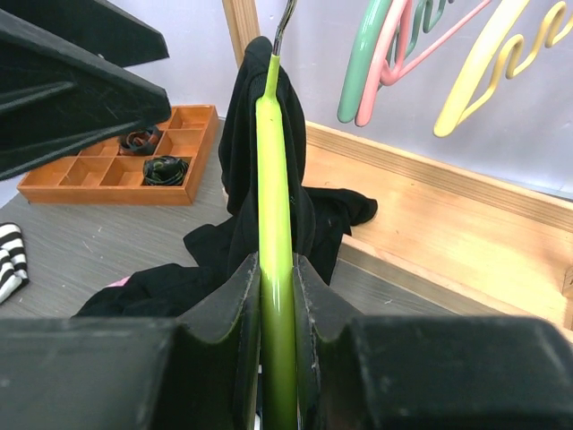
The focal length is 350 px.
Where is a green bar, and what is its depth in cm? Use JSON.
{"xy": [275, 242], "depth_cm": 12.4}
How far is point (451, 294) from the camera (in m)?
0.476
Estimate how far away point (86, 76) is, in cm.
12.8
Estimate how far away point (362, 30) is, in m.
0.191
